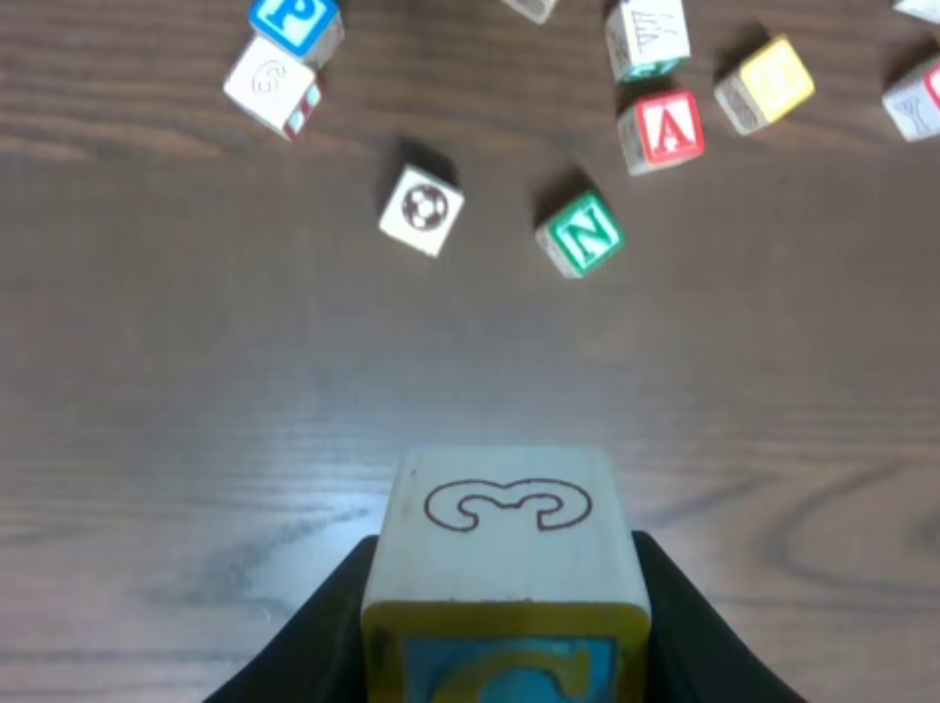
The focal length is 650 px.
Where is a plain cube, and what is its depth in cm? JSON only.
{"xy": [427, 203], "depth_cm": 29.8}
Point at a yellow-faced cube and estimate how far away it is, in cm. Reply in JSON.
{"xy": [770, 85], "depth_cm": 31.3}
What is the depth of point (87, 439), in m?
0.318
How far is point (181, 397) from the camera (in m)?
0.322
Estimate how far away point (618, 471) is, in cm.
35.2
